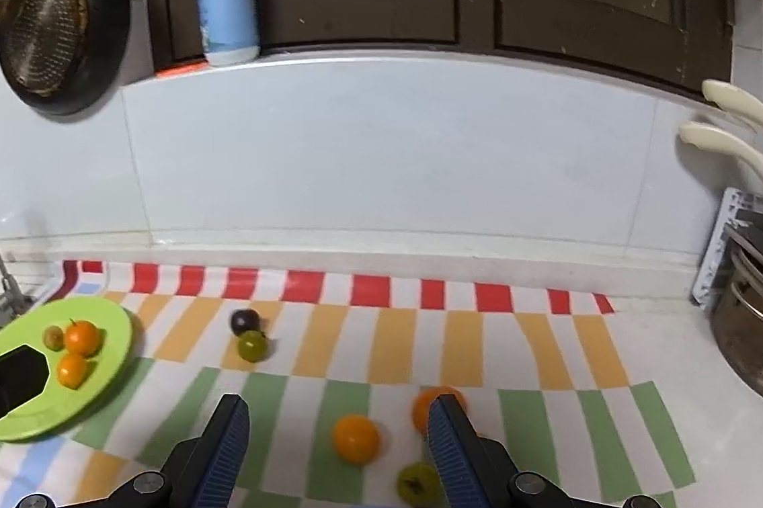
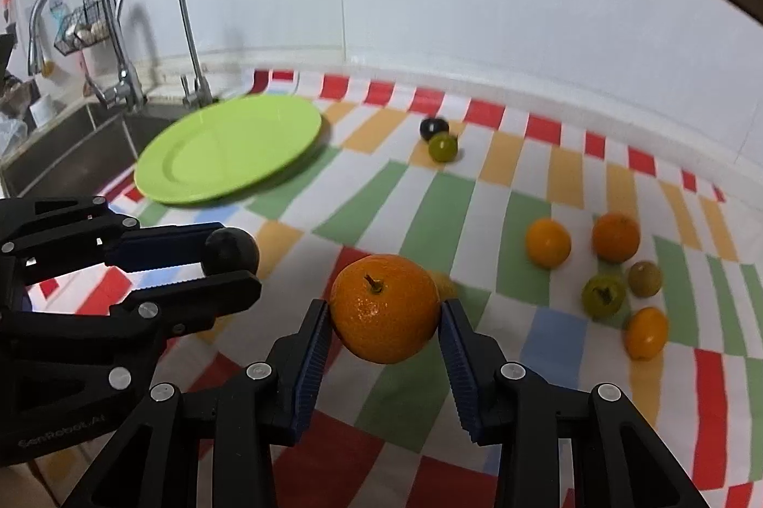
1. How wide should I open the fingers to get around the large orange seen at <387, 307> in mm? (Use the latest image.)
About 37 mm, judging by the image.
